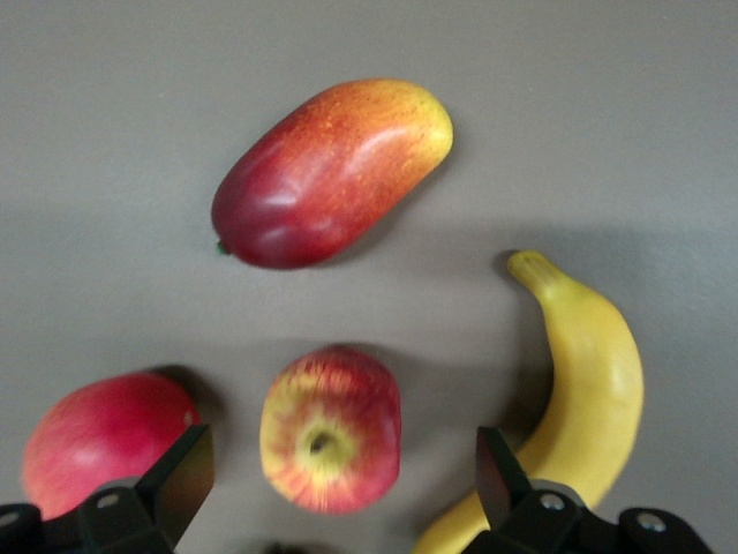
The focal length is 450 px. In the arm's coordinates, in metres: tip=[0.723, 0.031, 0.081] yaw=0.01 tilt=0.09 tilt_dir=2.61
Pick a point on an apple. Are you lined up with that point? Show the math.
Apple: pixel (332, 427)
Spot straight below the gripper: (353, 424)
Gap right in the image ≈ -0.010 m
Gap up in the image ≈ -0.002 m
Image right, in the arm's axes = (cos(yaw), sin(yaw)) = (cos(0.01), sin(0.01)) = (1.000, 0.010)
Image up, in the arm's axes = (-sin(yaw), cos(yaw)) = (-0.010, 1.000)
Move = gap right × image right + gap up × image up = -0.010 × (1.000, 0.010) + (-0.002) × (-0.010, 1.000) = (-0.010, -0.002) m
New position = tip + move = (0.723, 0.031) + (-0.010, -0.002) = (0.713, 0.029) m
Length of the move = √((-0.010)² + (-0.002)²) = 0.010 m
Lined up (within 0.02 m)? 0.010 < 0.02, so yes
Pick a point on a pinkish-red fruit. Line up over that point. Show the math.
Pinkish-red fruit: pixel (102, 444)
Spot straight below the gripper: (353, 424)
Gap right in the image ≈ -0.114 m
Gap up in the image ≈ -0.011 m
Image right, in the arm's axes = (cos(yaw), sin(yaw)) = (cos(0.01), sin(0.01)) = (1.000, 0.010)
Image up, in the arm's axes = (-sin(yaw), cos(yaw)) = (-0.010, 1.000)
Move = gap right × image right + gap up × image up = -0.114 × (1.000, 0.010) + (-0.011) × (-0.010, 1.000) = (-0.114, -0.012) m
New position = tip + move = (0.723, 0.031) + (-0.114, -0.012) = (0.609, 0.019) m
Length of the move = √((-0.114)² + (-0.012)²) = 0.115 m
Lined up already (within 0.02 m)? 0.115 ≥ 0.02, so no
